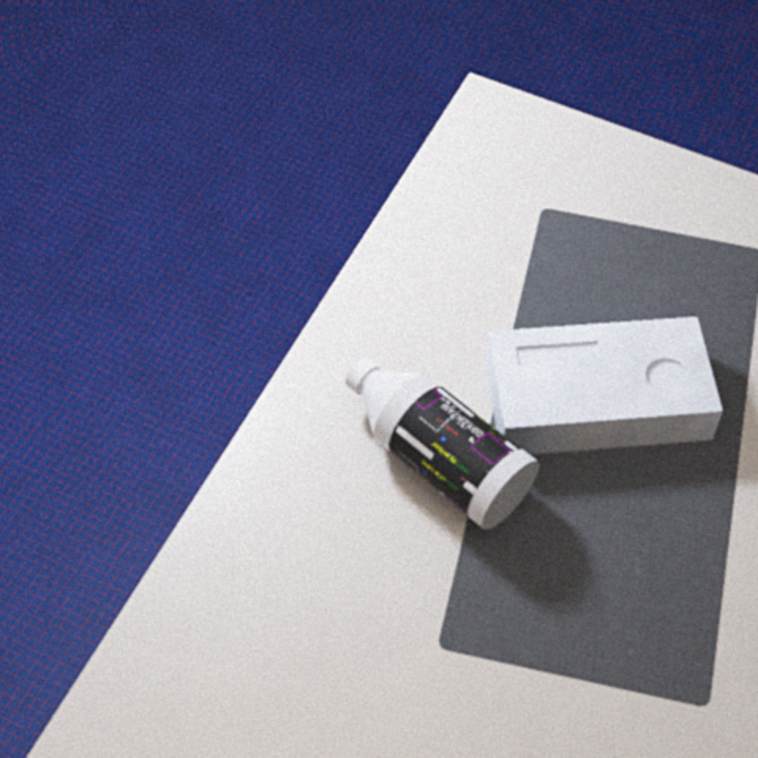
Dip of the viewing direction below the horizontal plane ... 56°
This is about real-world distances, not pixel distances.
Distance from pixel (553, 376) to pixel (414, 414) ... 13 centimetres
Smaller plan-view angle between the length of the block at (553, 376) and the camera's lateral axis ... 5°
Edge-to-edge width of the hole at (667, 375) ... 4 centimetres
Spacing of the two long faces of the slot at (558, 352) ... 2 centimetres
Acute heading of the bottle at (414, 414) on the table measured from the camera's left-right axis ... 44°
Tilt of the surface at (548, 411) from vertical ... 90°
